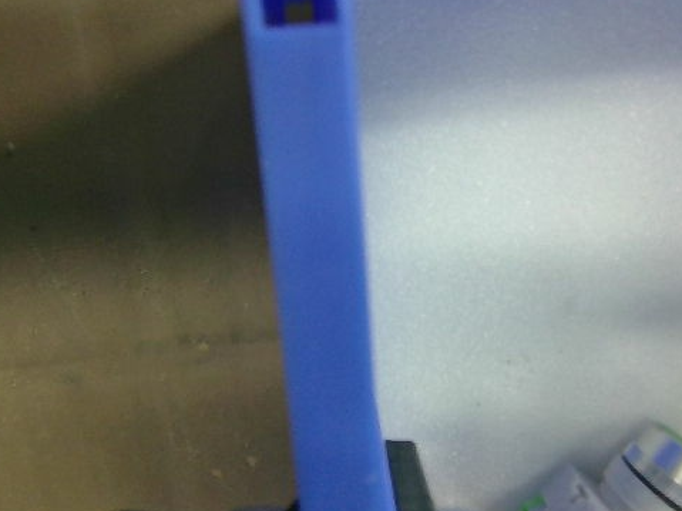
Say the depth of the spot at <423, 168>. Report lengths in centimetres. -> Roughly 20.2 centimetres.
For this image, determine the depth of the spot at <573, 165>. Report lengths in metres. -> Around 0.206 metres.
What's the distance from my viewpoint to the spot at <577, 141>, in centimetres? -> Its depth is about 20.4 centimetres.
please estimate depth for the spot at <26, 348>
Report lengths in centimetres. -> Maybe 21.6 centimetres.
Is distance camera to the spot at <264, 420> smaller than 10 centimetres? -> No.
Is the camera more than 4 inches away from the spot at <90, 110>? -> Yes.
